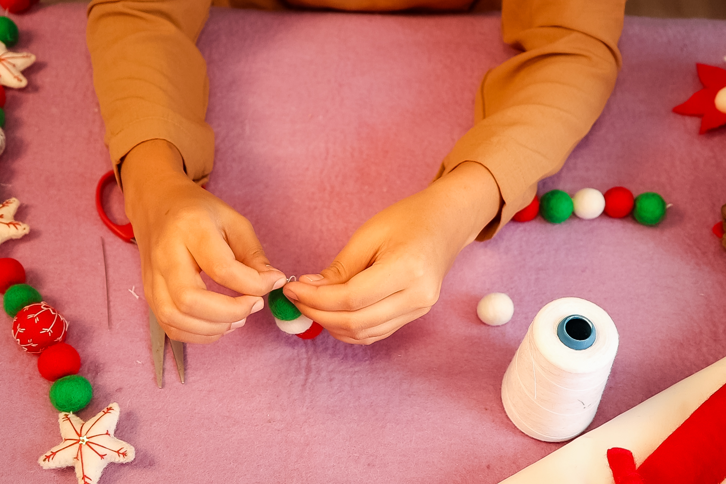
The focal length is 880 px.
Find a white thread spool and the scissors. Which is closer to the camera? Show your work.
White thread spool: at (559, 371), depth ≈ 46.9 cm
Scissors: at (153, 320), depth ≈ 55.5 cm
Compare the depths: 46.9 < 55.5
Closer to the camera: white thread spool
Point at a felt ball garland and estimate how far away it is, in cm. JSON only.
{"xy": [596, 205], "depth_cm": 60.6}
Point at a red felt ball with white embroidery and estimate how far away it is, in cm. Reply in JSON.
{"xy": [38, 327], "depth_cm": 53.7}
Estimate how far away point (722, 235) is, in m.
0.599
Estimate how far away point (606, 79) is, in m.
0.618
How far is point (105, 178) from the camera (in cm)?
62.2
